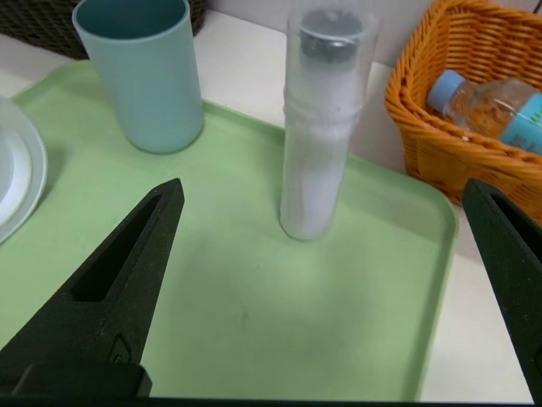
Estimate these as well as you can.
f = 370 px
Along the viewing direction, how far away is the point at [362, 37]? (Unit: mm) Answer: 146
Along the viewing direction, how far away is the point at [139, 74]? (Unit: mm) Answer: 234
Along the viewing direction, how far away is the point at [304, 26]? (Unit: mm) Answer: 149
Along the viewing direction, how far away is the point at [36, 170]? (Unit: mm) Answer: 258
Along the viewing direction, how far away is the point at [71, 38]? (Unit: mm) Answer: 344
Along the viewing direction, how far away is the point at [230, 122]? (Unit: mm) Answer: 330
